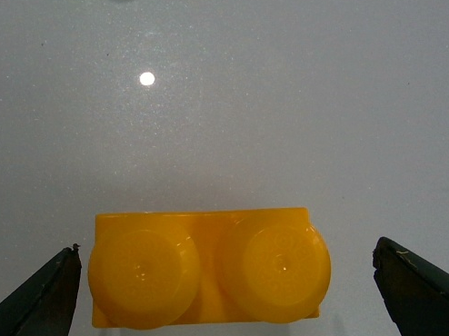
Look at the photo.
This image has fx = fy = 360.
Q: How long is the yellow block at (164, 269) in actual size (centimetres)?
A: 5.7 centimetres
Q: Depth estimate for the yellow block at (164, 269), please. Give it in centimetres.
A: 8.3 centimetres
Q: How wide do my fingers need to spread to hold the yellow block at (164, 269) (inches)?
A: 1.1 inches
